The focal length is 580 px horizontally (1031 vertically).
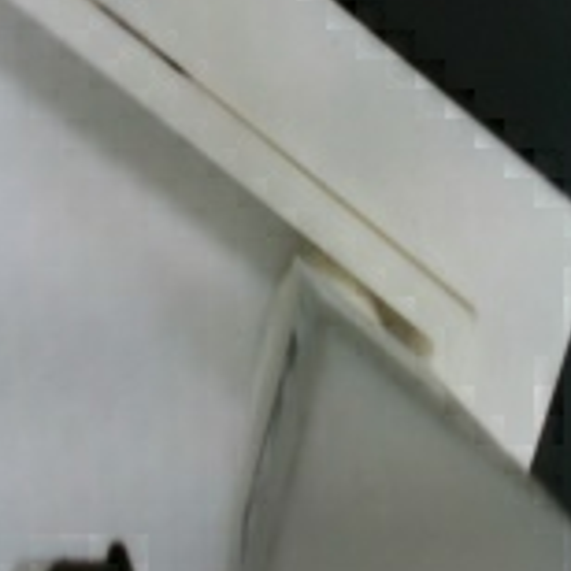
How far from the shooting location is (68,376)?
16.1 cm

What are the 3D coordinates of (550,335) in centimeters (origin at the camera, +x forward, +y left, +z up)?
(12.6, -5.9, -0.6)

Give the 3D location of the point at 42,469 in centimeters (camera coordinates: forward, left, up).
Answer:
(16.4, 6.5, -2.8)

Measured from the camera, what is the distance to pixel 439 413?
6.0 cm

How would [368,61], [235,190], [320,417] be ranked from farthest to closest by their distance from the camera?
1. [235,190]
2. [368,61]
3. [320,417]

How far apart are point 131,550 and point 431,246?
0.096 meters

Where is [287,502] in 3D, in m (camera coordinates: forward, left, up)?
(0.062, 0.000, -0.013)

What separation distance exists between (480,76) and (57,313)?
0.115 meters

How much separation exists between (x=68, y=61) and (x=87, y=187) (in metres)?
0.018

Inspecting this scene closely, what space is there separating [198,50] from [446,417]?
0.259 ft

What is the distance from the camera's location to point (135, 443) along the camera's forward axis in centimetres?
16.2

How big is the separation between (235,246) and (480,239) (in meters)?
0.063

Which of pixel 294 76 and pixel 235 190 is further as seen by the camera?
pixel 235 190

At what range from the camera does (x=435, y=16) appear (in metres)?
0.146

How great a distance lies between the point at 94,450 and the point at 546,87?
13.1 centimetres

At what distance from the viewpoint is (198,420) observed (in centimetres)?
16.1

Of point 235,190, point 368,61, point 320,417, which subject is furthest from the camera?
point 235,190

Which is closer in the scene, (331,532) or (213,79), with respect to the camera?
(331,532)

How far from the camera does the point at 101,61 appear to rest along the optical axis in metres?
0.123

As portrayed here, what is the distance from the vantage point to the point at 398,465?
0.061 m

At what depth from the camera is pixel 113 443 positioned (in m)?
0.162

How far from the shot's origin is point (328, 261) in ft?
0.438

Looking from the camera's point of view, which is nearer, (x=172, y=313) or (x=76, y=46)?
(x=76, y=46)
